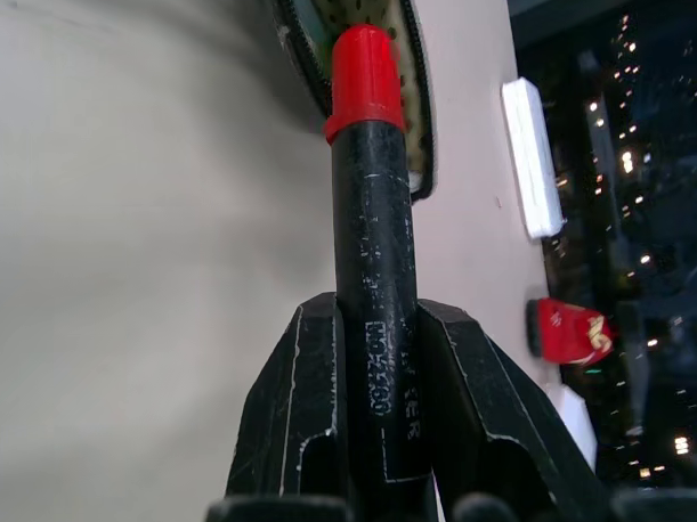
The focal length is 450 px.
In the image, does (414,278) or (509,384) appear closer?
(509,384)

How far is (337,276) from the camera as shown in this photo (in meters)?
0.093

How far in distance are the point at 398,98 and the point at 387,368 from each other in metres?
0.064

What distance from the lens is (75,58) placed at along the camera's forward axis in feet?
0.458

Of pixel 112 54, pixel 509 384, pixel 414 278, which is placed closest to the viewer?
pixel 509 384

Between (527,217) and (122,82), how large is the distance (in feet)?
1.821

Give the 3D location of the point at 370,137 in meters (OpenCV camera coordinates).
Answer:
(0.005, -0.027, 0.098)

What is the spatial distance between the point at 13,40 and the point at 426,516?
161 mm

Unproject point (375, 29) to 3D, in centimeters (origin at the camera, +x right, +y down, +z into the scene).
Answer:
(0.7, -5.6, 10.8)

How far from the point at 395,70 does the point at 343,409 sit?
82 mm

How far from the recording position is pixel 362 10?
0.557ft

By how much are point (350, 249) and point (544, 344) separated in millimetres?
498

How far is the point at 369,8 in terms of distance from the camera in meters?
0.170

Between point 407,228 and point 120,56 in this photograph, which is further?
point 120,56

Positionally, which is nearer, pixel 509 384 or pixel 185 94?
pixel 509 384

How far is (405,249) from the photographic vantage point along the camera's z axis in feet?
0.302

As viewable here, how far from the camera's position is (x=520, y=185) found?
0.600m

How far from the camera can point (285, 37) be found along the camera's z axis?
15.3 cm

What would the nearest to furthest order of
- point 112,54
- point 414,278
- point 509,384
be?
point 509,384, point 414,278, point 112,54

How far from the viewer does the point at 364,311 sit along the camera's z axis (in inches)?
3.31

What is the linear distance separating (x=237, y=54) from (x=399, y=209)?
0.140 m

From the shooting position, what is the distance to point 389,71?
106mm

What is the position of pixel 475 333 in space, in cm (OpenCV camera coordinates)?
(2.1, 1.2, 7.5)
